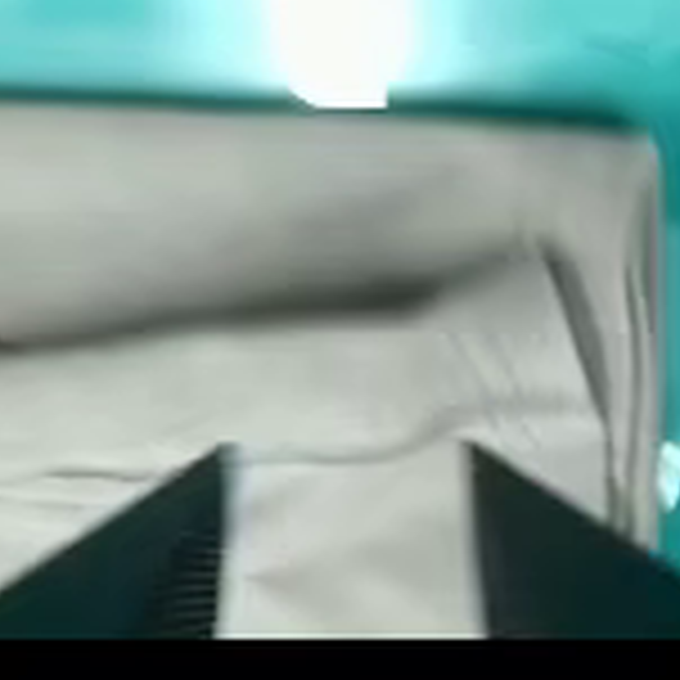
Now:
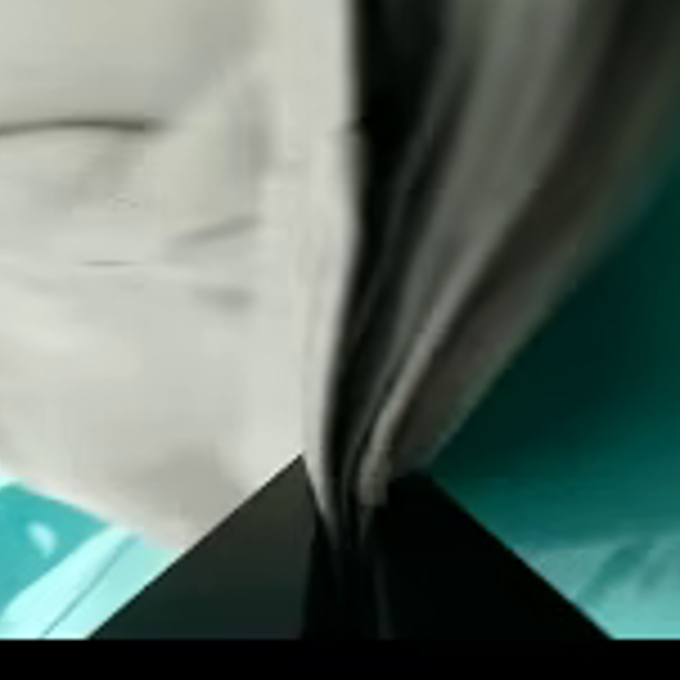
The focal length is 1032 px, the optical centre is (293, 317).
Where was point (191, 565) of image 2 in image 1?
on the gripper
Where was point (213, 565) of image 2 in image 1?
on the gripper
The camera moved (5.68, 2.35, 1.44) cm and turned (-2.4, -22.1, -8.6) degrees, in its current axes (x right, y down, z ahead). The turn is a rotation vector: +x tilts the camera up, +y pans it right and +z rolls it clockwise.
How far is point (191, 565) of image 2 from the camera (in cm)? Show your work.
Same point in image 1: it moves with the camera, so can't triangulate
Depth by eye: about 12.2 cm
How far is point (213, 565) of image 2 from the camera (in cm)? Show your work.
Same point in image 1: it moves with the camera, so can't triangulate
Depth by eye: about 12.0 cm
